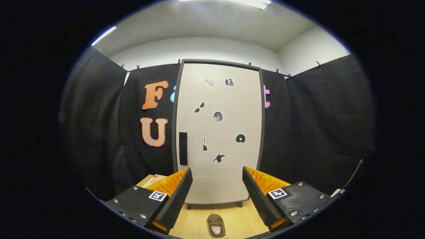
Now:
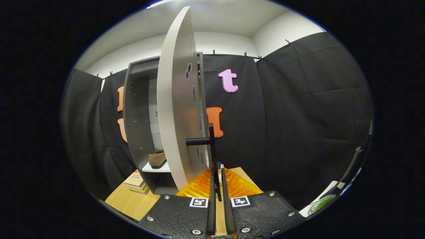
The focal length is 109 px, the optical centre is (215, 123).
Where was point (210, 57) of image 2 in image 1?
hidden
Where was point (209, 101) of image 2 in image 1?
hidden
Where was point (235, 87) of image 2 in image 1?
[268, 104]
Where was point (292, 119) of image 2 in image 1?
[313, 136]
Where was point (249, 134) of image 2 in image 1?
[275, 148]
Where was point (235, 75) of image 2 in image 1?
[268, 91]
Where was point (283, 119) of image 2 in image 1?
[305, 136]
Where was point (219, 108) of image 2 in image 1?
hidden
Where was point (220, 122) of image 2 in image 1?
hidden
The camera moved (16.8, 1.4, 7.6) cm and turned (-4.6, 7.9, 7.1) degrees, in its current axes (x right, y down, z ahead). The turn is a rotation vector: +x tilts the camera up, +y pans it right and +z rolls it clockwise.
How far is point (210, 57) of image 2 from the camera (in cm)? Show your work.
Same point in image 1: hidden, so can't triangulate
Depth by eye ≈ 90.9 cm
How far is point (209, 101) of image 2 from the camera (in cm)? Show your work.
Same point in image 1: hidden, so can't triangulate
Depth by eye ≈ 93.6 cm
